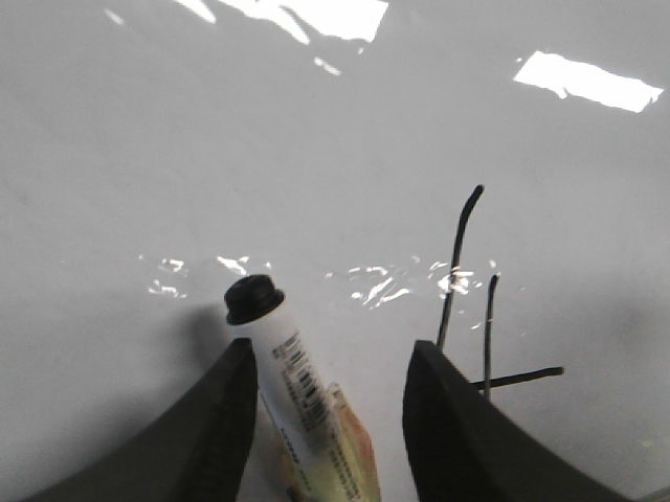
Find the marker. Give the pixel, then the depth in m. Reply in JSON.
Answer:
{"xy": [277, 346], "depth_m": 0.129}

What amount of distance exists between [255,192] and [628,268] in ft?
0.64

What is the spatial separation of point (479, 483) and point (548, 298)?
0.17m

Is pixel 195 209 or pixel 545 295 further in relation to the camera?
pixel 545 295

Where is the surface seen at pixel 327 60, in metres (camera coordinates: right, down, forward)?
(-0.003, -0.050, 0.153)

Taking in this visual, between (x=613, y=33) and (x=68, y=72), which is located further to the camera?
(x=613, y=33)

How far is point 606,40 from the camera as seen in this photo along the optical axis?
8.83 inches

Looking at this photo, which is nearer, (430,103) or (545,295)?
(430,103)

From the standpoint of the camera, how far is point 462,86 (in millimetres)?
183

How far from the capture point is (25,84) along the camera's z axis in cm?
11.5

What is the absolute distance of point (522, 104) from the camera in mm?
200

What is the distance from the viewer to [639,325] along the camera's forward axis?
25.7cm

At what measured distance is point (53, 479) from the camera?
12.2 centimetres

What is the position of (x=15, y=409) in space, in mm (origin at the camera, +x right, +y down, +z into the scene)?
(-73, 41, 119)

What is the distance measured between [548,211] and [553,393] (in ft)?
0.26

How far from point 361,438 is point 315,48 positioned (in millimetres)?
118

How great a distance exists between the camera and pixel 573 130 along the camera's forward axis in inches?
8.57

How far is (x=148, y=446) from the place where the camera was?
72mm
